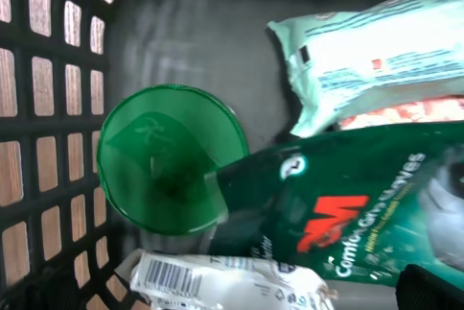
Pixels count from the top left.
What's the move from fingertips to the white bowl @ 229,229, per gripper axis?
Not in this picture
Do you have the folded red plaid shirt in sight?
Nope
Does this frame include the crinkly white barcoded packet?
Yep
